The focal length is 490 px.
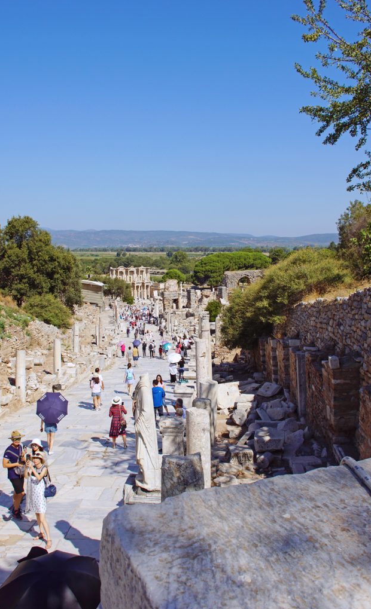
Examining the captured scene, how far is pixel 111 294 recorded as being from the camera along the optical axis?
7682cm

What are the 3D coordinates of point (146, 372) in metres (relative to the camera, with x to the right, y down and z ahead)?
(-1.67, 2.88, 20.92)

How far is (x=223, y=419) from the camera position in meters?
13.9

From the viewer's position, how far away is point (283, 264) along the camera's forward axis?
19.0 meters

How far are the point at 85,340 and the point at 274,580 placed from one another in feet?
110

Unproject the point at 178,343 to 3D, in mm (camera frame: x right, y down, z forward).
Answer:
(-408, 2120, 26733)

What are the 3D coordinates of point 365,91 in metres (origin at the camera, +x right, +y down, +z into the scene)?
(3.27, -3.88, 8.91)

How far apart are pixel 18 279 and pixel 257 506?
1427 inches

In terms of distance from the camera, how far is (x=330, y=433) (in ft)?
31.5

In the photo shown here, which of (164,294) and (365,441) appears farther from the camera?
(164,294)

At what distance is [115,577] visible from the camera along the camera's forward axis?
2275 millimetres

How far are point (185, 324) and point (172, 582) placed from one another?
4417 centimetres

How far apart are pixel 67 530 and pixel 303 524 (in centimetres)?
525

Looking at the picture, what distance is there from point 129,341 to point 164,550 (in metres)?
32.9

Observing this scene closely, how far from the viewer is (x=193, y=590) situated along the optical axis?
1.78m

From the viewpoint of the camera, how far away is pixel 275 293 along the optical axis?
17483 millimetres

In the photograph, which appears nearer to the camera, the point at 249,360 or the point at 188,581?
the point at 188,581

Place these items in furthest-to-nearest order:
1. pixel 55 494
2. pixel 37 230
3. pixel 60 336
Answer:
pixel 37 230 → pixel 60 336 → pixel 55 494

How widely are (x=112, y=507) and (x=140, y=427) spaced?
1.20 meters

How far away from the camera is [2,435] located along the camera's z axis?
36.0 feet

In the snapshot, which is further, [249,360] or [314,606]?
[249,360]

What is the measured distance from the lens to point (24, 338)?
2619 cm

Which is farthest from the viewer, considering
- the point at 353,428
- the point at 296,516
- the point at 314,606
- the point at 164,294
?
the point at 164,294
